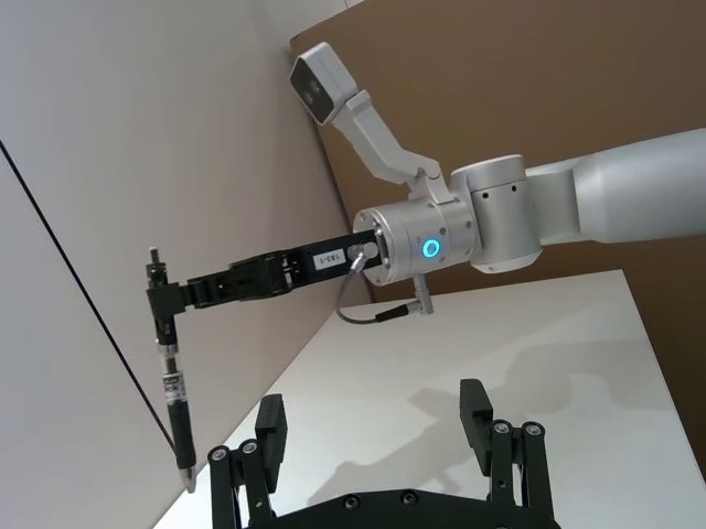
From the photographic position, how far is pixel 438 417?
0.489 meters

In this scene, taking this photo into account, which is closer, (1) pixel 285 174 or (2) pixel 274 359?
(2) pixel 274 359

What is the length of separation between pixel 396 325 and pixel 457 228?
457 mm

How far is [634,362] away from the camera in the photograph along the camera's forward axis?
0.474m

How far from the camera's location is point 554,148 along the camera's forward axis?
28.11 inches

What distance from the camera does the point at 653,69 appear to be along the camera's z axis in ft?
2.047

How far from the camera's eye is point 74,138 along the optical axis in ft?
1.495

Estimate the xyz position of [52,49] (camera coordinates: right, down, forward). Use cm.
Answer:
(-31.3, -21.7, 44.6)

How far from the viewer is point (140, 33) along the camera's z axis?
0.544 meters

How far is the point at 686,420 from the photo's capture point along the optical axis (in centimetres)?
78.8

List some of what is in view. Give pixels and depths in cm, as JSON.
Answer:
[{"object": "pen", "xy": [173, 397], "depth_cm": 24.8}]

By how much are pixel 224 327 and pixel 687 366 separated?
2.573 ft

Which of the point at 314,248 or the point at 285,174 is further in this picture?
the point at 285,174

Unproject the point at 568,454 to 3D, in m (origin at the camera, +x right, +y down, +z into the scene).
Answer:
(0.192, 0.177, 0.387)

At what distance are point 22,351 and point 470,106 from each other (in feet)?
2.291

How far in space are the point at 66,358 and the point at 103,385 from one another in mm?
47

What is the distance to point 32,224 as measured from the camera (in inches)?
16.19
